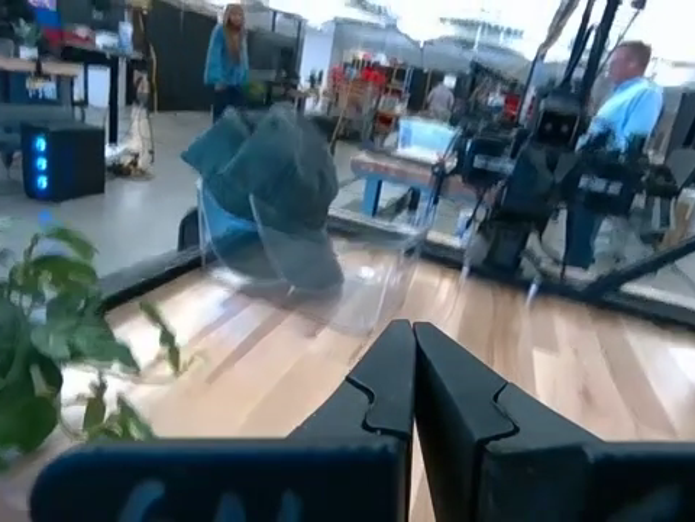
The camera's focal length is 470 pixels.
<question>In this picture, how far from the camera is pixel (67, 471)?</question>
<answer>3.5 centimeters</answer>
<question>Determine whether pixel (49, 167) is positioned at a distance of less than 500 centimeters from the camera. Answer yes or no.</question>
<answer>Yes</answer>
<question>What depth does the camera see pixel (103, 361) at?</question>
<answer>28.3 centimeters</answer>
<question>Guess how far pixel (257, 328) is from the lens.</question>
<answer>51.0 centimeters</answer>
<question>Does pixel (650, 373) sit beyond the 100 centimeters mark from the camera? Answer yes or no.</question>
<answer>No</answer>
